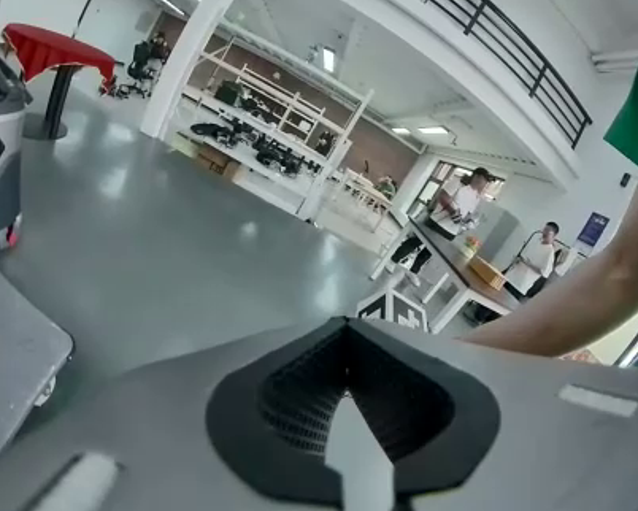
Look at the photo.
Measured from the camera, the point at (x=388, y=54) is 2.68 metres away.
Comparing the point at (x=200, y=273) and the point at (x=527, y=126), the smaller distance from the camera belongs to the point at (x=200, y=273).
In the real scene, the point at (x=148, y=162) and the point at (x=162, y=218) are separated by 0.87 metres, point to point.
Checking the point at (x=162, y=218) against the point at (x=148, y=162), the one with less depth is the point at (x=162, y=218).
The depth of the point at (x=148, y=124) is 2.18 metres.
